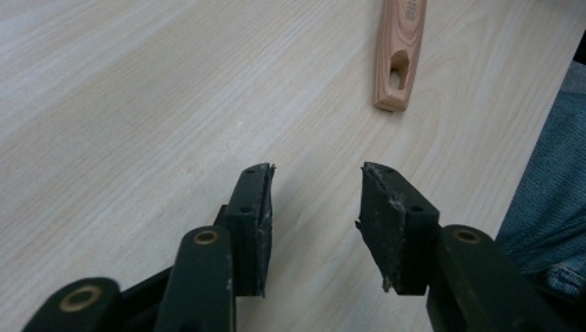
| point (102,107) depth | 12.7cm |
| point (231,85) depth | 14.4cm |
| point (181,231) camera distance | 11.6cm |
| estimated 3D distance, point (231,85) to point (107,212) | 7.6cm |
